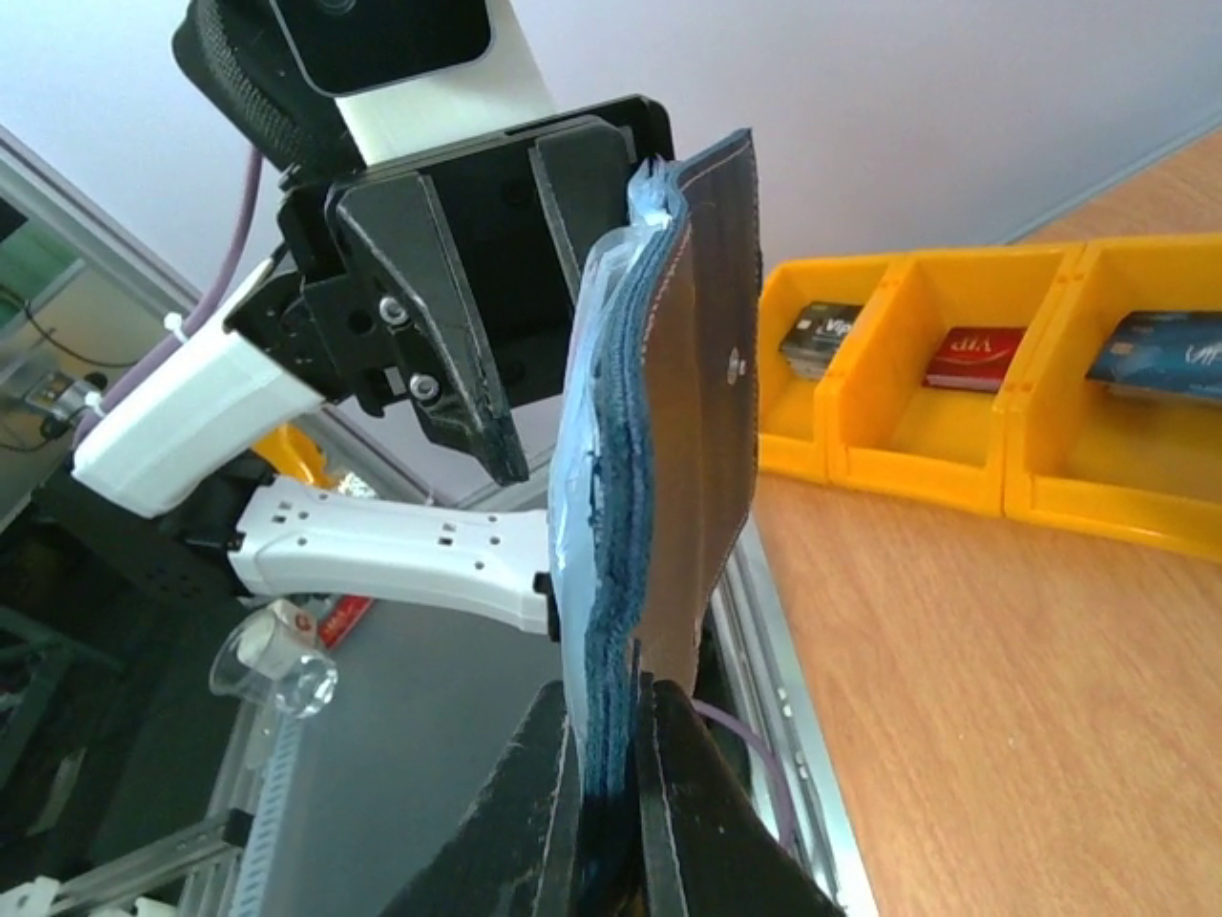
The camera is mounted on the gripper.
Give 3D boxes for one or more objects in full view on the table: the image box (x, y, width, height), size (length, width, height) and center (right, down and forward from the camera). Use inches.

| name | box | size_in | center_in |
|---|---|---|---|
| yellow plastic bin | [823, 245, 260, 271] | [6.9, 4.5, 3.0] | [9.2, -1.9, 19.8] |

